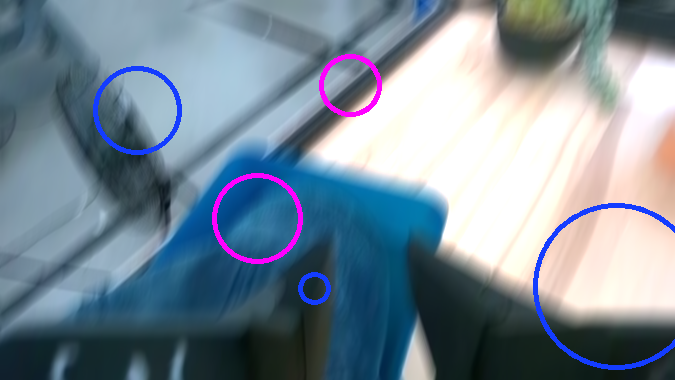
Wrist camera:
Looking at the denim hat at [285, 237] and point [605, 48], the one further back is point [605, 48].
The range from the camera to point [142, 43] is 232 centimeters.
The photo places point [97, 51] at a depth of 232 centimeters.
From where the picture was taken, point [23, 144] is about 176 centimeters away.
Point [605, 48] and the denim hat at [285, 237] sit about 47 centimeters from each other.
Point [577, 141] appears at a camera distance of 34 centimeters.
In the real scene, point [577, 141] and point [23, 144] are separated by 237 centimeters, point to point.
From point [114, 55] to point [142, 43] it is 19 centimeters.
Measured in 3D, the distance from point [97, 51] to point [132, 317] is 285 centimeters.
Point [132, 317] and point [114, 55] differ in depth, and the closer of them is point [132, 317].
